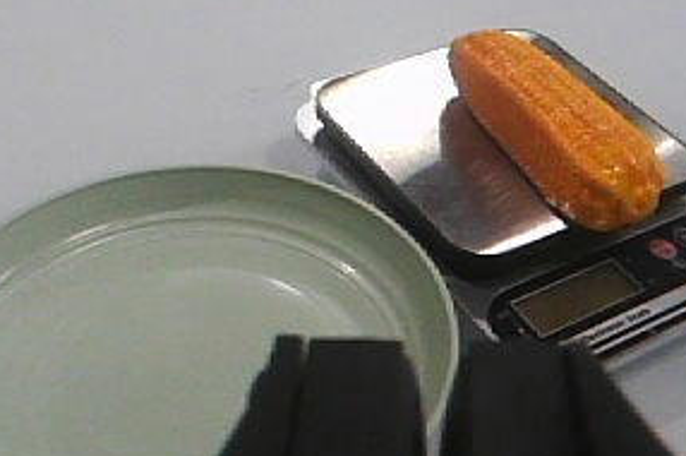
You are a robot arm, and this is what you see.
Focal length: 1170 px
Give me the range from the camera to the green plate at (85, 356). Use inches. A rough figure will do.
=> I'd say 18 inches.
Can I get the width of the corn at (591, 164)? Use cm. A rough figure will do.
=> Best guess: 5 centimeters.
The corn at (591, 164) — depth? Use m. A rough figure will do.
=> 0.46 meters or so.
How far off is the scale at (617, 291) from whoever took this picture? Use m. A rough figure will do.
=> 0.47 meters from the camera.
